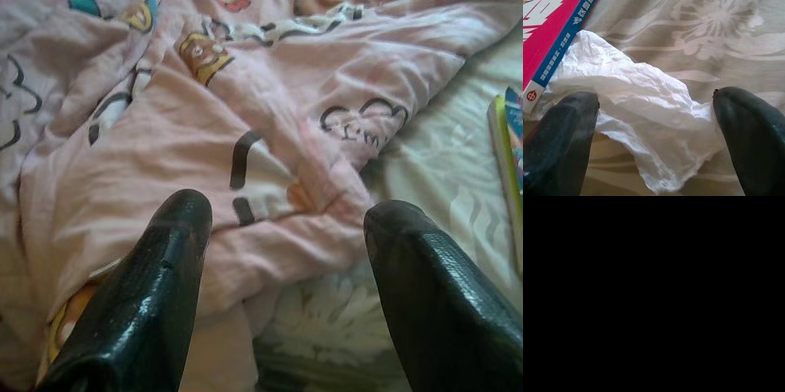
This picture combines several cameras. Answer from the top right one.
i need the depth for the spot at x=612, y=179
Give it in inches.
Maybe 4.6 in.
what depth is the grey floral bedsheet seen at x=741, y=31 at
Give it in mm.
Roughly 124 mm from the viewpoint.
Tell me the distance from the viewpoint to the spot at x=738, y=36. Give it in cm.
The camera is 12.4 cm from the spot at x=738, y=36.
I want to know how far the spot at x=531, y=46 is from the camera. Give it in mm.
123 mm or so.
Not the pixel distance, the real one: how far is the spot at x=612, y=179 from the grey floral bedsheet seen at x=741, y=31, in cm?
It comes to 10.7 cm.
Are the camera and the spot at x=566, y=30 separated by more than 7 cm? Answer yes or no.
yes
